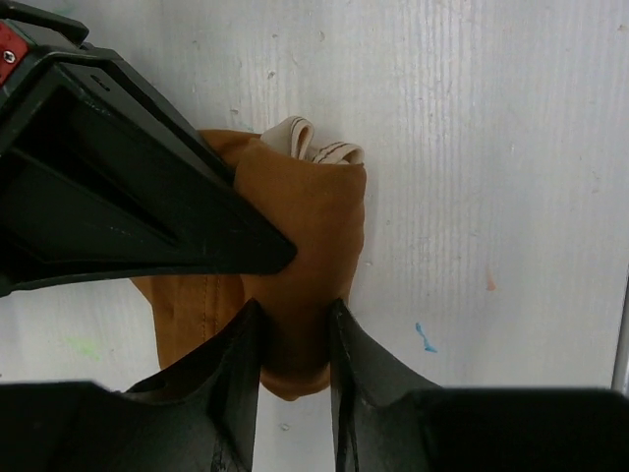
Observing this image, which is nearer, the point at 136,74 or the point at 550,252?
the point at 136,74

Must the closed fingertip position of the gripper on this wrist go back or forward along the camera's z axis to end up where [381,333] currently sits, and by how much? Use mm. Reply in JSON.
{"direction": "forward", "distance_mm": 20}

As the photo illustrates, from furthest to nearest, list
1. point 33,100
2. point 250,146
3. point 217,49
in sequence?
1. point 217,49
2. point 250,146
3. point 33,100

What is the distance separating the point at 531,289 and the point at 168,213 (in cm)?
14.3

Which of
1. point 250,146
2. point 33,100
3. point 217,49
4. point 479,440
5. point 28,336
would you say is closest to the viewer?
point 479,440

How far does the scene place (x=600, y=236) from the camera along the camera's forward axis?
0.152 m

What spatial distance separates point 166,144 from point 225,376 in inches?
2.50

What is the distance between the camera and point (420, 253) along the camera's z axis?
159mm

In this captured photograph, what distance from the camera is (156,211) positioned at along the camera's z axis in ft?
0.361

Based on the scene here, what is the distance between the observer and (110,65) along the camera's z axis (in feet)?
0.400

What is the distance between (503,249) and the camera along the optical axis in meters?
0.156

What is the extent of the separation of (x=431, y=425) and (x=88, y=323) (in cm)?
18.7

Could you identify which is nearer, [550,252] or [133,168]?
[133,168]

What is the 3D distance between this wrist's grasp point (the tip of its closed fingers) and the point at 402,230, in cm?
5.1

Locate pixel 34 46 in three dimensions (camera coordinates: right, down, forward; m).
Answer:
(-0.063, -0.042, 0.084)

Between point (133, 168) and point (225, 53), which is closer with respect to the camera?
point (133, 168)

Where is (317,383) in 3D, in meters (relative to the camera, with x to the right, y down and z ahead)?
(-0.001, 0.054, 0.142)

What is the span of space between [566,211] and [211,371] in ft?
0.476

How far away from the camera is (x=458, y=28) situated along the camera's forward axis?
0.139m

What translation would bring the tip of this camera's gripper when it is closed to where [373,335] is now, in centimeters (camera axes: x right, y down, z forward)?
(3.1, 1.8, 2.0)

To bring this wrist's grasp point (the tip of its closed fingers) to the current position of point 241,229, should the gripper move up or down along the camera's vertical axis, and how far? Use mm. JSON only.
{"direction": "up", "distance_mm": 27}

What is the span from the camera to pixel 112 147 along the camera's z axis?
9.8cm

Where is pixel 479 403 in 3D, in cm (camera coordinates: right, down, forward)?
(1.4, 1.4, 3.3)

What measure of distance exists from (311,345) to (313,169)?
6.2cm

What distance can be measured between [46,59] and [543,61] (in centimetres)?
15.5

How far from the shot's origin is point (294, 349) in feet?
0.445

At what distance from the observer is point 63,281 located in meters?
0.113
